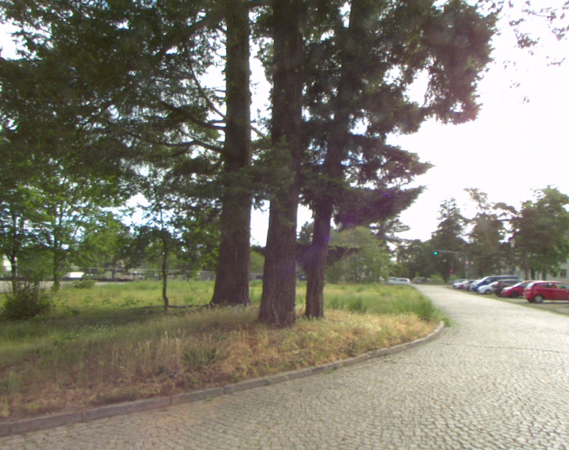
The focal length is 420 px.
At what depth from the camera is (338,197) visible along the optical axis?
29.0ft

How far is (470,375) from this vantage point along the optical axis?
737 centimetres

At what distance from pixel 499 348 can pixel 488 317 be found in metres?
8.89

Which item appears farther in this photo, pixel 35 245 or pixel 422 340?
pixel 35 245

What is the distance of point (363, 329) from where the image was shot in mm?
10013

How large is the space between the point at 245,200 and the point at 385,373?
4.11 metres

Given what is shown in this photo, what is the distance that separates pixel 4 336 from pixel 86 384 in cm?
480

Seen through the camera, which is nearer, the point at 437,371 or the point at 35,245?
the point at 437,371

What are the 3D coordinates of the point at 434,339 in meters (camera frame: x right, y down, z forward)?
(4.12, 3.19, 11.47)

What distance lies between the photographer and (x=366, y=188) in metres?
11.1

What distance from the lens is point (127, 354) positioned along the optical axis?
6571mm

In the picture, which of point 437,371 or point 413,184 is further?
point 413,184

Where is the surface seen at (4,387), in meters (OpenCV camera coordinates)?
(-3.53, 2.04, 4.98)

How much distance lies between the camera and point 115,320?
10794 mm

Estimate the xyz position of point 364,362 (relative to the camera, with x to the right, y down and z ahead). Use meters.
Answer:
(1.55, 2.70, 8.02)

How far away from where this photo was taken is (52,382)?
5.45 meters

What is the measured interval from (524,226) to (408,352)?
69.6 m

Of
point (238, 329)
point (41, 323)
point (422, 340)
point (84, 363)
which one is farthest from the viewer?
point (422, 340)

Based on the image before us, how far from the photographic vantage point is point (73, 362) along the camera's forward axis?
20.8ft

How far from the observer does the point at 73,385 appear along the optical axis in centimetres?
541

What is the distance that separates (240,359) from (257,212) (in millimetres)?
2463

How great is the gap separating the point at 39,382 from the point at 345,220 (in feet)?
21.3

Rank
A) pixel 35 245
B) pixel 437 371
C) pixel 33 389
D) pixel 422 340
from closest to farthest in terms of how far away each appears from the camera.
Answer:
pixel 33 389
pixel 437 371
pixel 422 340
pixel 35 245
